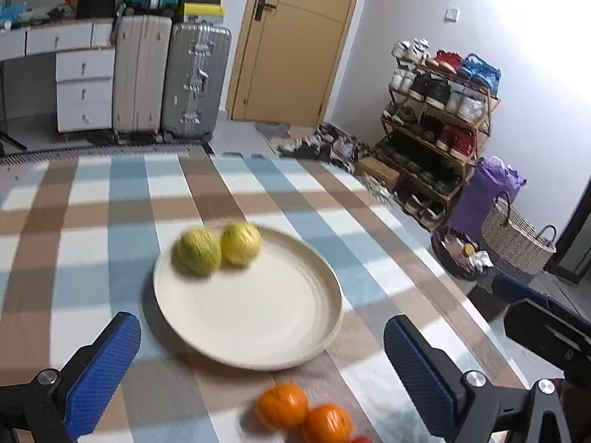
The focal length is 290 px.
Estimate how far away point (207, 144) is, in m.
2.042
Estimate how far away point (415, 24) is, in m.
1.755
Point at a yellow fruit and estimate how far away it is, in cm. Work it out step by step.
Location: (241, 240)
Edges: (241, 222), (241, 266)
Apparent span = 266 - 222 = 44 px
Real span ≈ 5.7 cm
Depth = focal length × real span / apparent span = 290 × 5.7 / 44 = 37.6 cm
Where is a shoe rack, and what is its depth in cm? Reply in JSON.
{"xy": [482, 128], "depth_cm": 137.9}
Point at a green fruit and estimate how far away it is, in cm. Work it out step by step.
Location: (199, 252)
Edges: (193, 230), (204, 275)
Apparent span = √((204 - 193)² + (275 - 230)²) = 46 px
Real span ≈ 5.9 cm
Depth = focal length × real span / apparent span = 290 × 5.9 / 46 = 37.2 cm
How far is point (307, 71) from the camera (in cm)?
255.3
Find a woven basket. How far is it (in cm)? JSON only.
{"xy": [508, 233], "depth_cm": 92.1}
